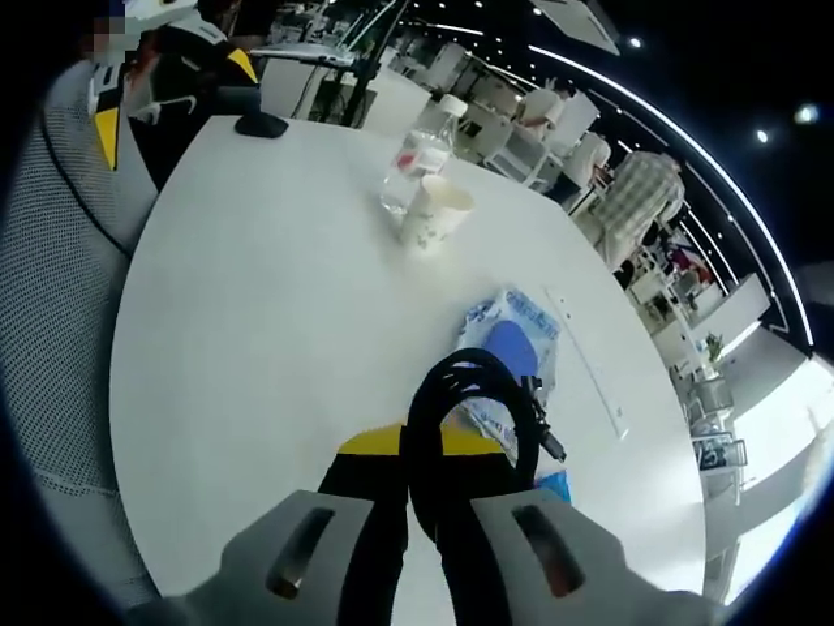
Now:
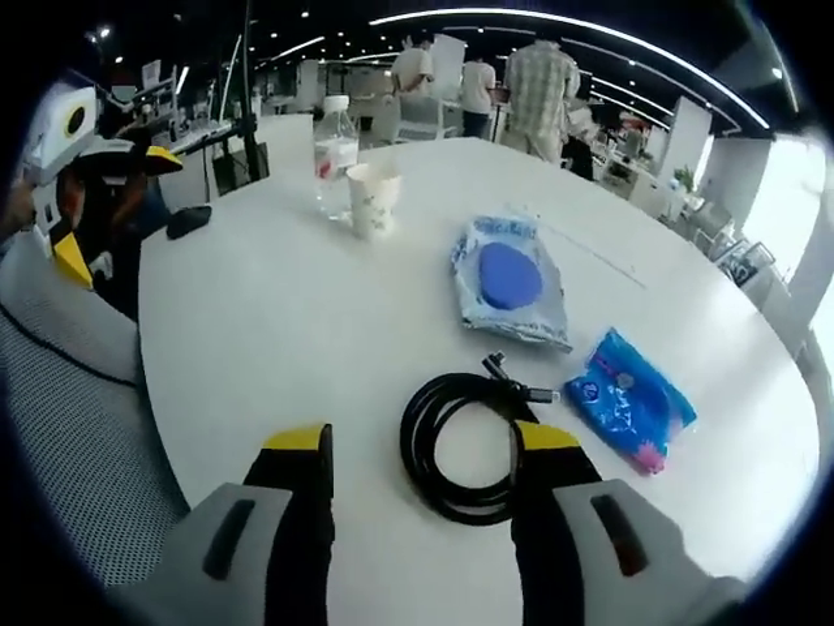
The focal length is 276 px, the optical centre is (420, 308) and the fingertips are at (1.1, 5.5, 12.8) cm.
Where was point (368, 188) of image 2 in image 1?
[431, 206]
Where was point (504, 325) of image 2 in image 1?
[473, 412]
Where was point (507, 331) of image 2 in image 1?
[472, 420]
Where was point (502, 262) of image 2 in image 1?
[508, 346]
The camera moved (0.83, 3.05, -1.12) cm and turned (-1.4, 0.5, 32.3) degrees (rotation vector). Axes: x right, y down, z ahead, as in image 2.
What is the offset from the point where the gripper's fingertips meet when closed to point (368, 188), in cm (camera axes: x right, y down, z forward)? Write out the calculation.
In image 1: (431, 206)
Lens distortion: too large to triangulate
Depth ~ 28.2 cm
Right of the camera ~ -5.9 cm
Down from the camera ~ -13.3 cm
From the fingertips = (right, down, depth) - fingertips = (-5.9, -13.3, 28.2) - (1.1, 5.5, 12.8) = (-7.0, -18.8, 15.4) cm
If I closed now, would that point be between the fingertips? no
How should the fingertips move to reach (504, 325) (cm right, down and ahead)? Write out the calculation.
In image 1: (473, 412)
Lens distortion: too large to triangulate
Depth ~ 22.4 cm
Right of the camera ~ 7.0 cm
Down from the camera ~ 1.4 cm
From the fingertips = (right, down, depth) - fingertips = (7.0, 1.4, 22.4) - (1.1, 5.5, 12.8) = (5.9, -4.1, 9.6) cm
If I closed now, would that point be between the fingertips? no
